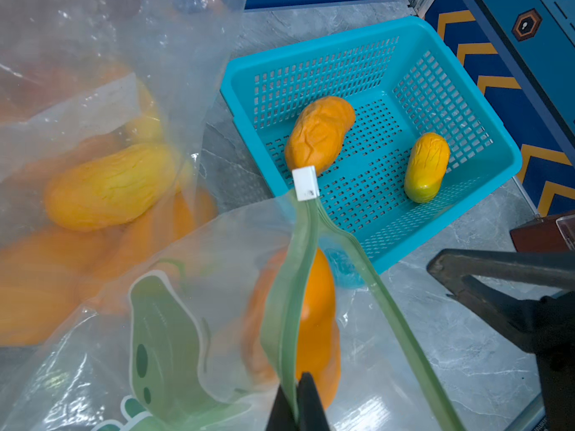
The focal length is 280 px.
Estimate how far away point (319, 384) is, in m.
0.12
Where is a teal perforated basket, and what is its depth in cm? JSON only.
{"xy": [387, 65], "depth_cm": 46.2}
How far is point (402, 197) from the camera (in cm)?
44.8
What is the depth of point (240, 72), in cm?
31.0
